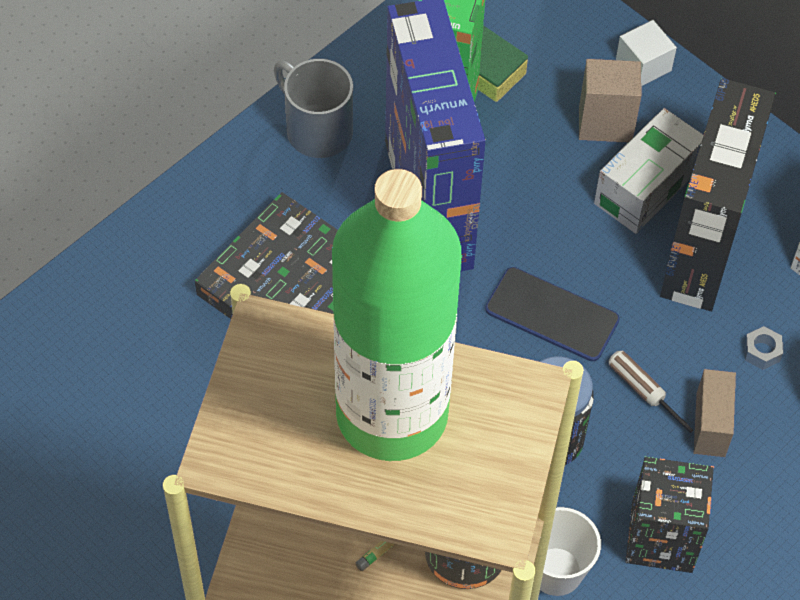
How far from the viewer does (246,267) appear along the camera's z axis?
2232 millimetres

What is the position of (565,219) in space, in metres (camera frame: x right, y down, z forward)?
(0.191, -0.093, 2.310)

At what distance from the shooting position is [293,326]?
159.3cm

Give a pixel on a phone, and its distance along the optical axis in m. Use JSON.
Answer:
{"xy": [552, 314], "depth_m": 2.235}

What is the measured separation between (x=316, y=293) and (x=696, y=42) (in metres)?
0.759

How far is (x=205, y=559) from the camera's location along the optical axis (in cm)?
208.8

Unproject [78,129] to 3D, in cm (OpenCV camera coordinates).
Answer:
(-54.7, -29.0, 340.2)

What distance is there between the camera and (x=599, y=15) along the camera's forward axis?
246.2 centimetres

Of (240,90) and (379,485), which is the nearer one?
(379,485)

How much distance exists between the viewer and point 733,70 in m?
2.664

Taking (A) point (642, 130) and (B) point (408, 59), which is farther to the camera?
(A) point (642, 130)

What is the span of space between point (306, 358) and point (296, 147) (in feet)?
2.634

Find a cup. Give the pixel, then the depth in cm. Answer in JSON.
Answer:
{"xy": [569, 552], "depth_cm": 209.3}

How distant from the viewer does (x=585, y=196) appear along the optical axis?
2326 millimetres

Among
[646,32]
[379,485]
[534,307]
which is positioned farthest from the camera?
[646,32]

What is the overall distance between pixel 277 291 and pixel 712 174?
1.623ft

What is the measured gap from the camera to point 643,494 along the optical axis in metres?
2.008

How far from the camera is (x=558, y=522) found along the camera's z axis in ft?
6.752

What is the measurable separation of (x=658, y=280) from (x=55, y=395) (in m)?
0.687
